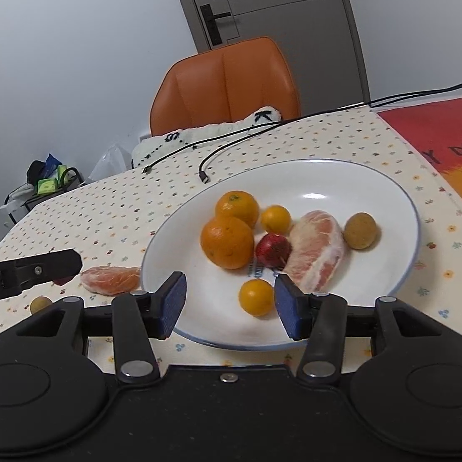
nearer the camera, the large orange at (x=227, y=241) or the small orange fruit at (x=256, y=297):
small orange fruit
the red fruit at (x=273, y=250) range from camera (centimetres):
22.5
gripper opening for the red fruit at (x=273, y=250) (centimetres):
2.6
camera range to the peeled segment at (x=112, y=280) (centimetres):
26.2
